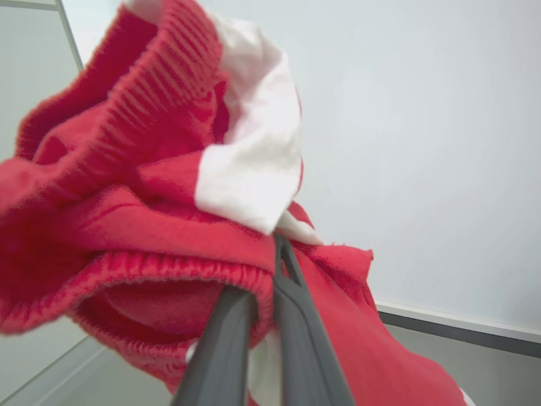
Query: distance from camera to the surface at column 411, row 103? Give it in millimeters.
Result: 510 millimeters, roughly.
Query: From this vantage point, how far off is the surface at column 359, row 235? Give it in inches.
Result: Roughly 26.3 inches from the viewpoint.
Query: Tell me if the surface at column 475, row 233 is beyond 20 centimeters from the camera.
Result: Yes.
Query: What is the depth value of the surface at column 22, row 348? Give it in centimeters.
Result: I'd say 57.3 centimeters.
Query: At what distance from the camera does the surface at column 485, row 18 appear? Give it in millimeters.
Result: That's 414 millimeters.
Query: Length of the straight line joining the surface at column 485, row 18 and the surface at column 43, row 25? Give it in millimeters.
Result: Best guess: 830 millimeters.
